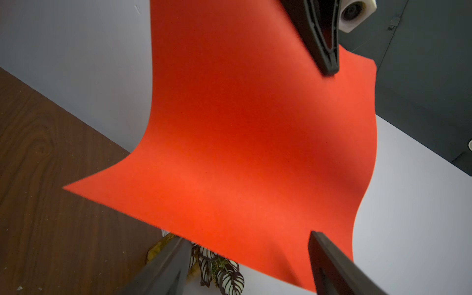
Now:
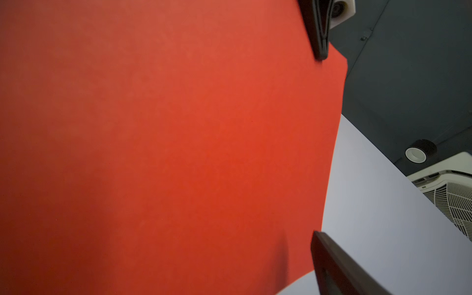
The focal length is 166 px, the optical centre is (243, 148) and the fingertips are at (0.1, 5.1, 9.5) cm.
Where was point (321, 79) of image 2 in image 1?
[337, 93]
